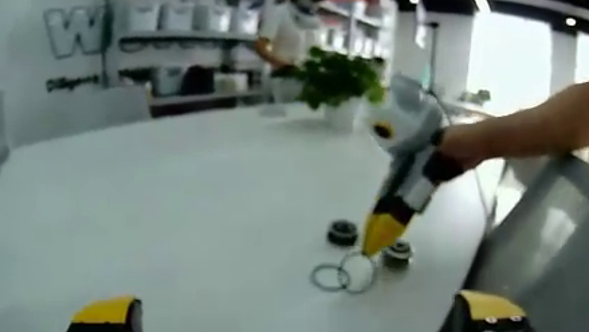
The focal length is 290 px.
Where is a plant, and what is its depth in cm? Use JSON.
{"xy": [337, 79], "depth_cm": 95.2}
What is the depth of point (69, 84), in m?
1.86
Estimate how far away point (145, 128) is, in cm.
95.2
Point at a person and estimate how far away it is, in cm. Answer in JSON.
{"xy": [297, 20], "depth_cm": 174.9}
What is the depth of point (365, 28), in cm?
399.1
